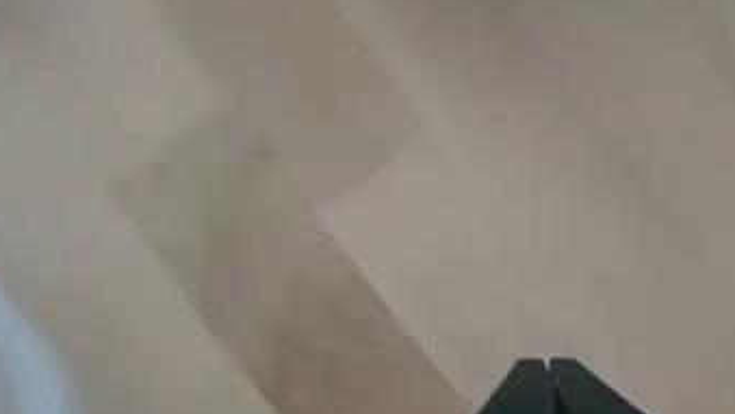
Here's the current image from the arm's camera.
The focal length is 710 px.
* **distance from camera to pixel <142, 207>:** 24 cm
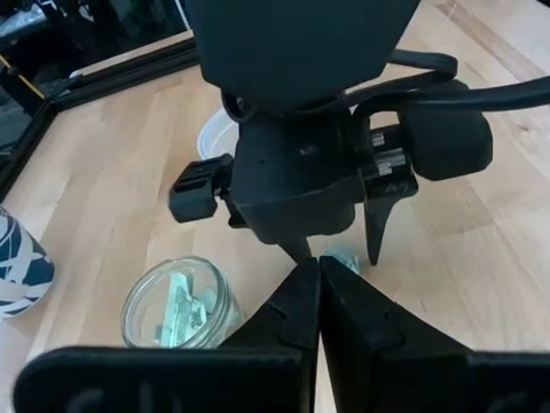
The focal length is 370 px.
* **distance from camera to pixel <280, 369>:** 4 cm
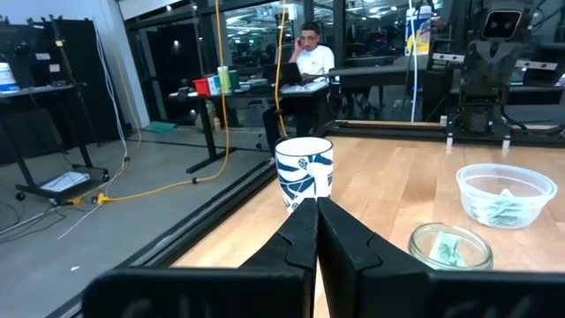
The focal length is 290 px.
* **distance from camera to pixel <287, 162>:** 39 cm
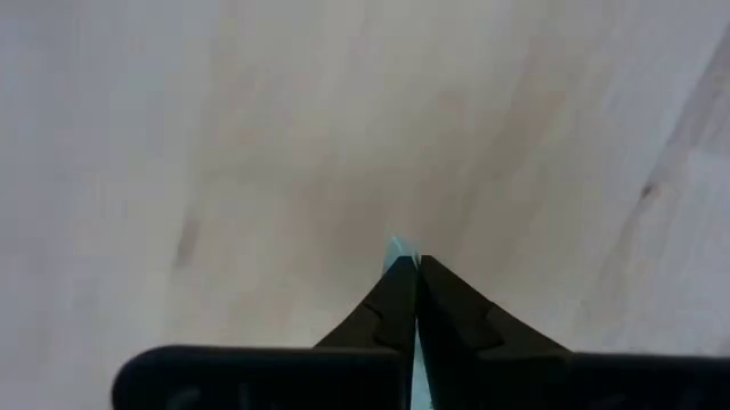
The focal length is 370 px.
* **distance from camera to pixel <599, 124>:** 11 cm
